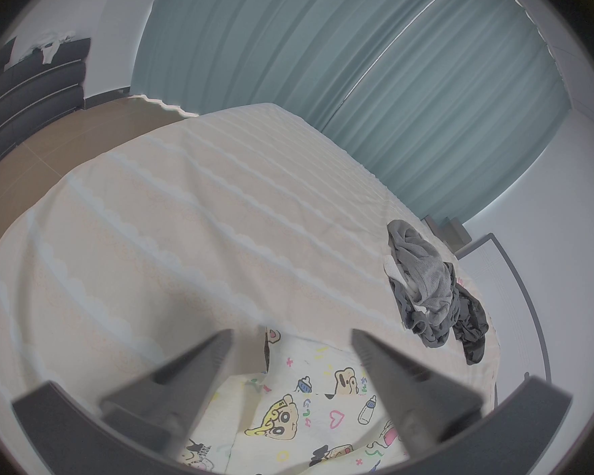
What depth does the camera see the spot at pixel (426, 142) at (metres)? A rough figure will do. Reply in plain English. From the viewpoint of this photo, the spot at pixel (426, 142) is 1.01 m away.
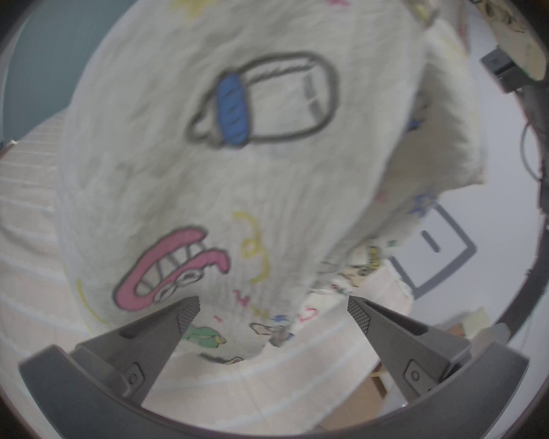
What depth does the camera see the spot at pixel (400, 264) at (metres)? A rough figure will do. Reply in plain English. From the viewpoint of this photo, the spot at pixel (400, 264) is 0.78 m away.
